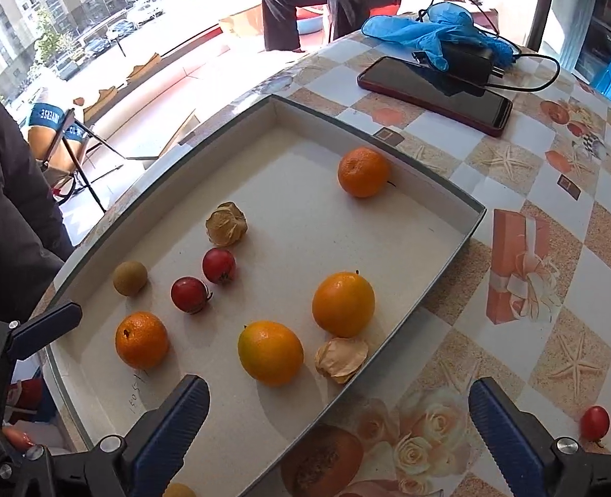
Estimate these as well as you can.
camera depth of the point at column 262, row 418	16.2 centimeters
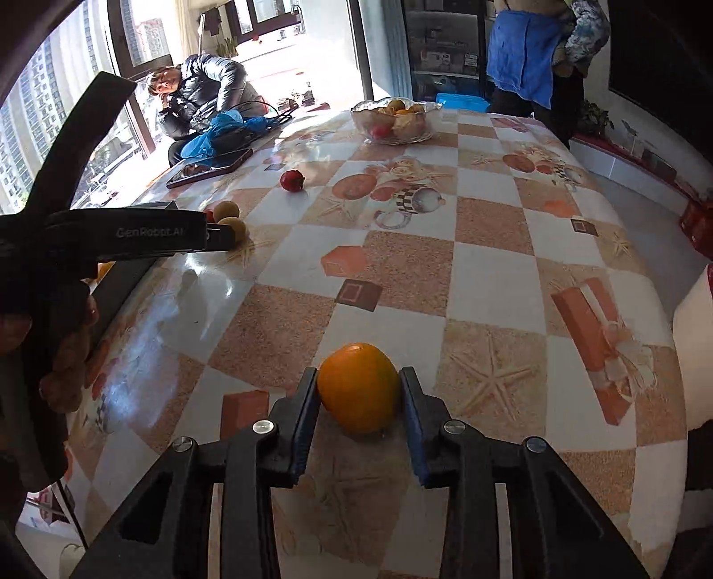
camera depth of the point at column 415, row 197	22.1 centimeters
